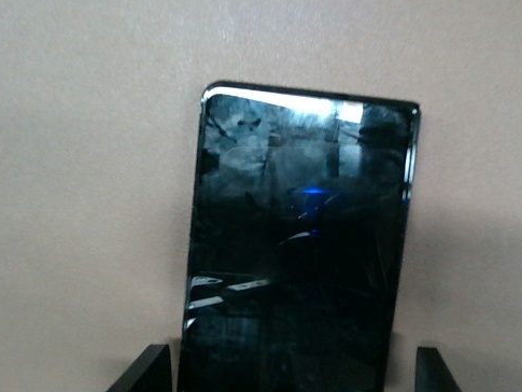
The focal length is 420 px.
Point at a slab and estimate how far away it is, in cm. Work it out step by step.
Position in the image: (295, 280)
Edges: (187, 270), (398, 287)
Apparent span = √((398 - 187)² + (287 - 270)²) = 212 px
True span ≈ 7.3 cm
Distance from the camera = focal length × true span / apparent span = 420 × 7.3 / 212 = 14.5 cm
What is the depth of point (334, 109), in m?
0.138
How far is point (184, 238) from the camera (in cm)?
15.0
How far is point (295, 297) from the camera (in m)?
0.143
